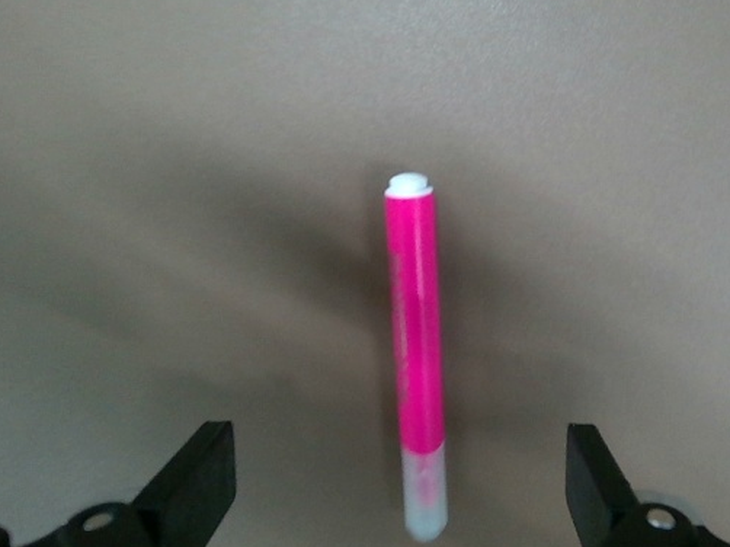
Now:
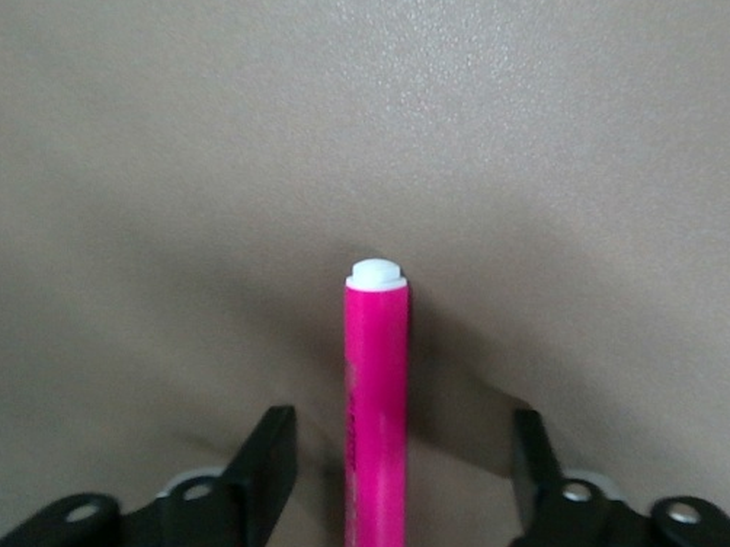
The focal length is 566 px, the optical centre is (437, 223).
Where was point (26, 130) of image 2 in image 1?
[111, 87]
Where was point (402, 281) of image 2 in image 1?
[429, 189]
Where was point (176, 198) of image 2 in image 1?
[241, 135]
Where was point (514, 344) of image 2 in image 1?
[516, 233]
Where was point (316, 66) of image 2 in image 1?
[346, 19]
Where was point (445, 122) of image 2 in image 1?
[454, 60]
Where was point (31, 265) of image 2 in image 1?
[127, 197]
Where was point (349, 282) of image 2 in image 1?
[387, 193]
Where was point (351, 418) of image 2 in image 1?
[397, 296]
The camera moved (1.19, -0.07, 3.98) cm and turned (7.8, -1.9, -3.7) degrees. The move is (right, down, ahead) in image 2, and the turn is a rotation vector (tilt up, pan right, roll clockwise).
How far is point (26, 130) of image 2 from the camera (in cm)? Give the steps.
Match in image 1: (111, 87)
Lens distortion: small
Corrected for the turn = (111, 87) rotated by (-7.8, 1.9, 3.7) degrees = (150, 149)
Shift in x = 150 - 26 = 124 px
Pixels from centre = 150 - 437 = -287 px
Depth = (focal length * move right - pixels from centre * move ahead) / shift = (566 * 1.19 - (-287) * 3.98) / 124 = (673.54 - (-1142.26)) / 124 = 1815.8 / 124 = 14.6 cm
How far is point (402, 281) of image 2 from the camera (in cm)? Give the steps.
Match in image 1: (429, 189)
Lens distortion: small
Corrected for the turn = (429, 189) rotated by (-7.8, 1.9, 3.7) degrees = (448, 266)
Shift in x = 448 - 402 = 46 px
Pixels from centre = 448 - 437 = 11 px
Depth = (focal length * move right - pixels from centre * move ahead) / shift = (566 * 1.19 - 11 * 3.98) / 46 = (673.54 - 43.78) / 46 = 629.76 / 46 = 13.7 cm
